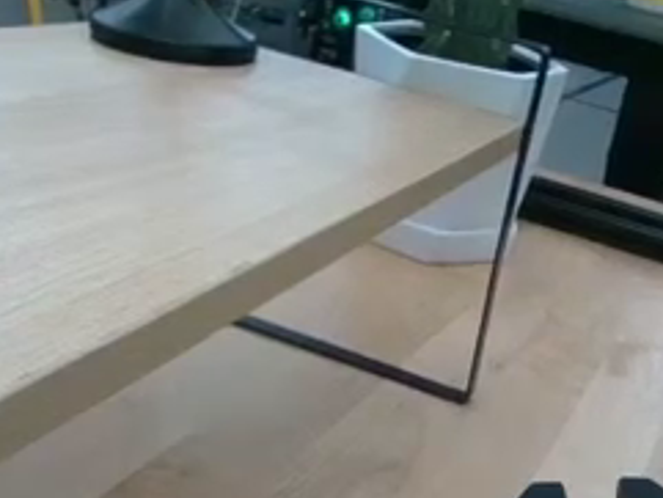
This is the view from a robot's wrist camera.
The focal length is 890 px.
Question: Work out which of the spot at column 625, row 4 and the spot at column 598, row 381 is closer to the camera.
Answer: The spot at column 598, row 381.

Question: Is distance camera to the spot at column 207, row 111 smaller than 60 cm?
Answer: Yes.

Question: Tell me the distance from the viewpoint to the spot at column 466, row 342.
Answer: 51.7 cm.

